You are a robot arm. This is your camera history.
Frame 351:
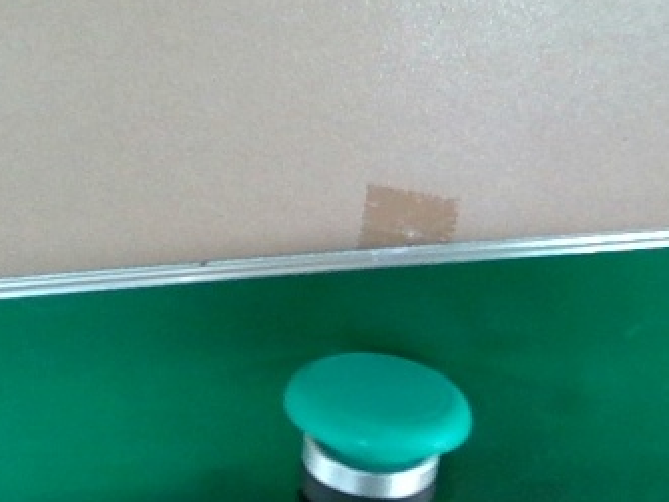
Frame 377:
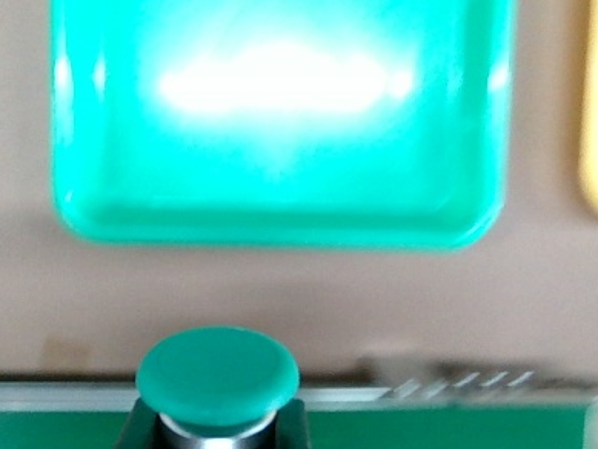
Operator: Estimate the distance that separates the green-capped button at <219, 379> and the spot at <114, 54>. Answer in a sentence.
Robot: Going straight from the green-capped button at <219, 379> to the spot at <114, 54> covers 25.8 centimeters.
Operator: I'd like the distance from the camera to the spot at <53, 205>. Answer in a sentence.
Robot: In camera coordinates, the spot at <53, 205> has a depth of 35.0 centimeters.
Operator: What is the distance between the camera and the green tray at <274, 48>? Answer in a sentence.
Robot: The z-distance from the camera to the green tray at <274, 48> is 34.6 centimeters.
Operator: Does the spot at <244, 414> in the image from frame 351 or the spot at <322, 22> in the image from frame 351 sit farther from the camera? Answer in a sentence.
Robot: In terms of distance to the camera, between the spot at <244, 414> in the image from frame 351 and the spot at <322, 22> in the image from frame 351 the larger belongs to the spot at <322, 22> in the image from frame 351.
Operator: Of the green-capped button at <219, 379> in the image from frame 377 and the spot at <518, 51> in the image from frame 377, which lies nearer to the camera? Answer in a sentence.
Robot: Of the green-capped button at <219, 379> in the image from frame 377 and the spot at <518, 51> in the image from frame 377, the one in front from the camera's view is the green-capped button at <219, 379> in the image from frame 377.
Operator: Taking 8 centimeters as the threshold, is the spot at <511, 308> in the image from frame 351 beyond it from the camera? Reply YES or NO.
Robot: YES
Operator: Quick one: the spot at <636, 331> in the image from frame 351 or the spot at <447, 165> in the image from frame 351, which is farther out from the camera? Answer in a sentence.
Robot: Between the spot at <447, 165> in the image from frame 351 and the spot at <636, 331> in the image from frame 351, the more distant from the lens is the spot at <447, 165> in the image from frame 351.
